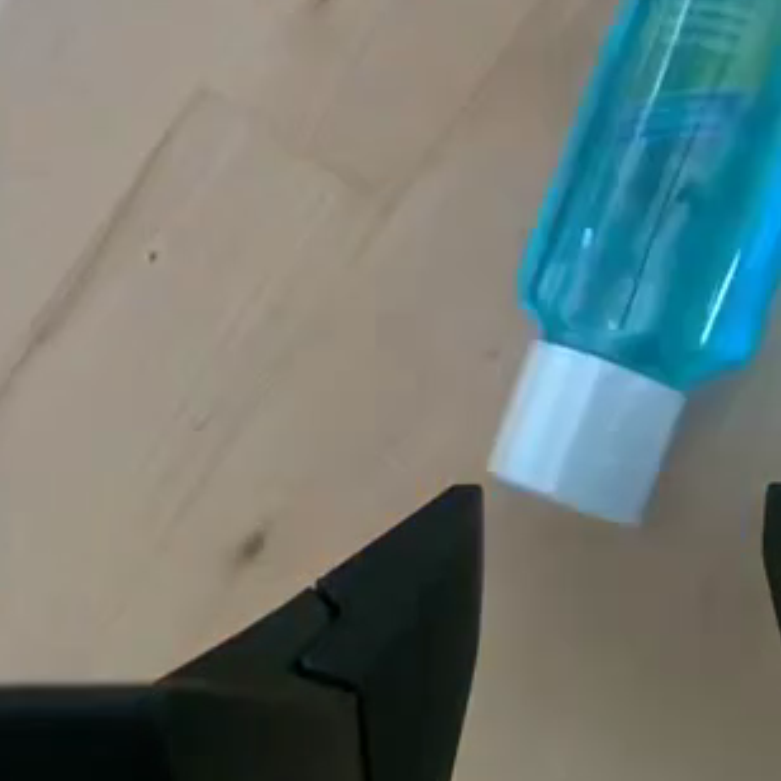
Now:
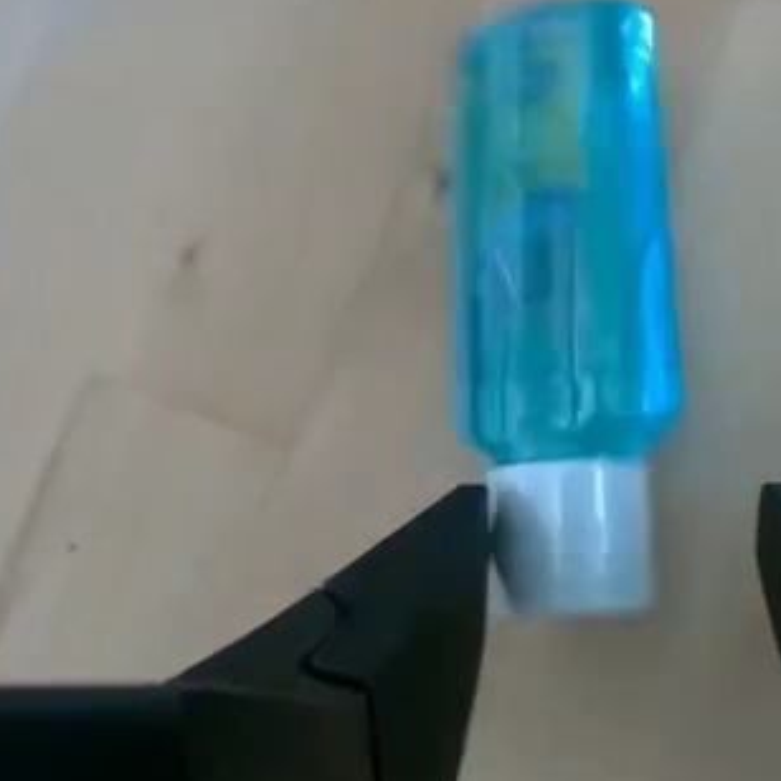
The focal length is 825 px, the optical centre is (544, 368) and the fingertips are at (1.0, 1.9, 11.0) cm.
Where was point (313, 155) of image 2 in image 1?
out of view
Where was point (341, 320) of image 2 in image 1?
[466, 98]
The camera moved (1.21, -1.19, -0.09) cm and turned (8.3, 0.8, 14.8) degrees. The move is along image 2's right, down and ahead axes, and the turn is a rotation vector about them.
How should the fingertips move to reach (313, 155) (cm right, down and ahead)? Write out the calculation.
In image 1: out of view, so can't triangulate
Depth by eye: about 14.9 cm
Right of the camera = (x - centre x) * depth / focal length = (313 - 544) * 14.9 / 825 = -4.2 cm
Down from the camera = (y - centre y) * depth / focal length = (155 - 368) * 14.9 / 825 = -3.8 cm
Offset = (right, down, depth) - fingertips = (-4.2, -3.8, 14.9) - (1.0, 1.9, 11.0) = (-5.2, -5.7, 3.9) cm
Would the fingertips close on that exact spot? no
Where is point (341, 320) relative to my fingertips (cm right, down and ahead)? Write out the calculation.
In image 1: (466, 98)
Lens distortion: small
Without the rotation = (466, 98) rotated by (-8.3, -0.8, -14.8) degrees = (408, 253)
Shift in x = 408 - 341 = 67 px
Pixels from centre = 408 - 544 = -136 px
Depth = (focal length * move right - pixels from centre * move ahead) / shift = (825 * 1.21 - (-136) * (-0.09)) / 67 = (998.25 - 12.24) / 67 = 986.01 / 67 = 14.7 cm
Right of the camera = (x - centre x) * depth / focal length = (341 - 544) * 14.7 / 825 = -3.6 cm
Down from the camera = (y - centre y) * depth / focal length = (320 - 368) * 14.7 / 825 = -0.9 cm
Offset = (right, down, depth) - fingertips = (-3.6, -0.9, 14.7) - (1.0, 1.9, 11.0) = (-4.6, -2.8, 3.7) cm
Would the fingertips close on that exact spot? no
